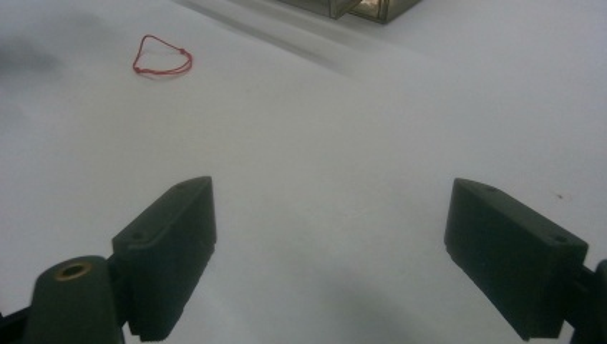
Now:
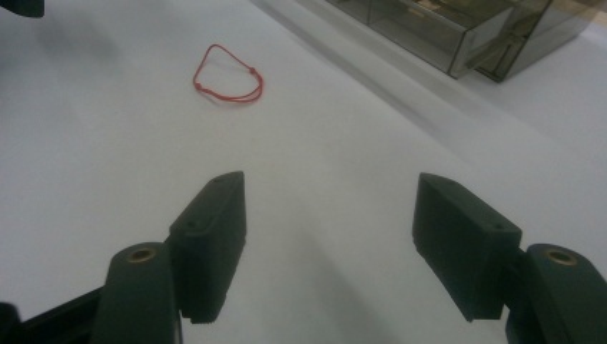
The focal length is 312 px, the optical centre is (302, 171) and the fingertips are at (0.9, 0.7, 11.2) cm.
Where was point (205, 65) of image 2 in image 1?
[141, 53]
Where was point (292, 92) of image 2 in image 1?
[218, 60]
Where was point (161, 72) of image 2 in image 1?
[103, 65]
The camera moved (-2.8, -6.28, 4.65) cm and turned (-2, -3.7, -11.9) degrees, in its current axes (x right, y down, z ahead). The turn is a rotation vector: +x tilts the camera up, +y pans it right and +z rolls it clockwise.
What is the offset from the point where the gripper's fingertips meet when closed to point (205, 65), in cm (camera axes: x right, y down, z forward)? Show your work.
Match in image 1: (141, 53)
Lens distortion: small
Corrected for the turn = (141, 53) rotated by (2, 3.7, 11.9) degrees = (192, 16)
Parallax in y = 16 - 65 = -49 px
Pixels from centre = 16 - 171 = -155 px
Depth = (focal length · move down - pixels from centre · move ahead) / parallax = (312 · (-6.28) - (-155) · 4.65) / (-49) = (-1959.36 - (-720.75)) / (-49) = -1238.61 / (-49) = 25.3 cm
Right of the camera ≈ -8.0 cm
Down from the camera ≈ -8.7 cm
Offset = (right, down, depth) - fingertips = (-8.0, -8.7, 25.3) - (0.9, 0.7, 11.2) = (-8.9, -9.4, 14.1) cm
Is that point where the fingertips would close? no
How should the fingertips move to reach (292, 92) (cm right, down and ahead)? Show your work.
Match in image 1: (218, 60)
Lens distortion: small
Corrected for the turn = (218, 60) rotated by (2, 3.7, 11.9) degrees = (264, 36)
Parallax in y = 36 - 92 = -56 px
Pixels from centre = 36 - 171 = -135 px
Depth = (focal length · move down - pixels from centre · move ahead) / parallax = (312 · (-6.28) - (-135) · 4.65) / (-56) = (-1959.36 - (-627.75)) / (-56) = -1331.61 / (-56) = 23.8 cm
Right of the camera = (x - centre x) · depth / focal length = (292 - 302) · 23.8 / 312 = -0.8 cm
Down from the camera = (y - centre y) · depth / focal length = (92 - 171) · 23.8 / 312 = -6.0 cm
Offset = (right, down, depth) - fingertips = (-0.8, -6.0, 23.8) - (0.9, 0.7, 11.2) = (-1.7, -6.7, 12.6) cm
Is that point where the fingertips would close? no
